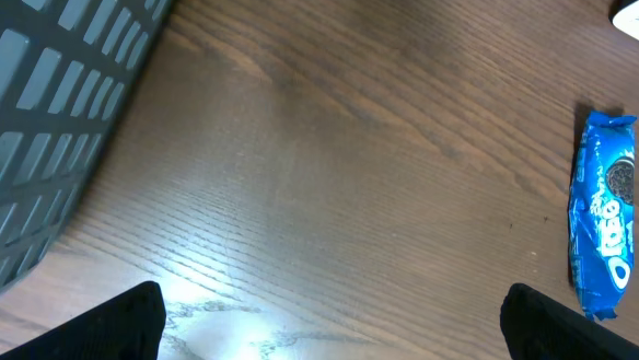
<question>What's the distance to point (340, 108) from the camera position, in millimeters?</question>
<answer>Its depth is about 301 millimeters.</answer>
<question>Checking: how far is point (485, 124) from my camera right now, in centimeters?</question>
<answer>Approximately 32.5 centimeters.</answer>
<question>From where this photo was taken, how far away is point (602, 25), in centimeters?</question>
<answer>Estimated at 33.8 centimeters.</answer>
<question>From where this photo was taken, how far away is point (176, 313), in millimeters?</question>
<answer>The depth is 291 millimeters.</answer>
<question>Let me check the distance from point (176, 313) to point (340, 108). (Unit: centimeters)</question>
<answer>That's roughly 21.6 centimeters.</answer>
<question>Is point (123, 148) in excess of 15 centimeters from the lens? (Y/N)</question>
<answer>Y</answer>
